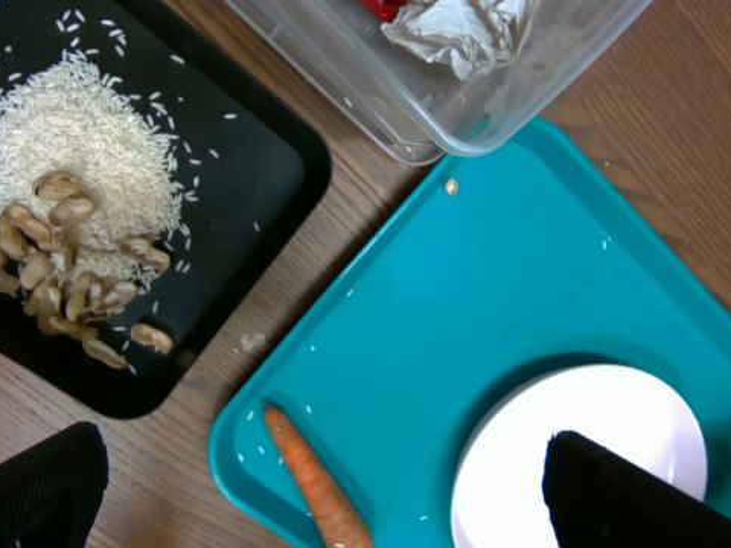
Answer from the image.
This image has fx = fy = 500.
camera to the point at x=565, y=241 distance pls 330 mm
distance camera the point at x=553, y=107 316 mm
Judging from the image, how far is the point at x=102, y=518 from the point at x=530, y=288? 312 mm
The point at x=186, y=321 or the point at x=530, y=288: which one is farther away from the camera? the point at x=530, y=288
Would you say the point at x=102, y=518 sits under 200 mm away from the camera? no
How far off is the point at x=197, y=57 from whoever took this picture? 260 mm
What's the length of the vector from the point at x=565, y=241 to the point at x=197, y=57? 250 mm
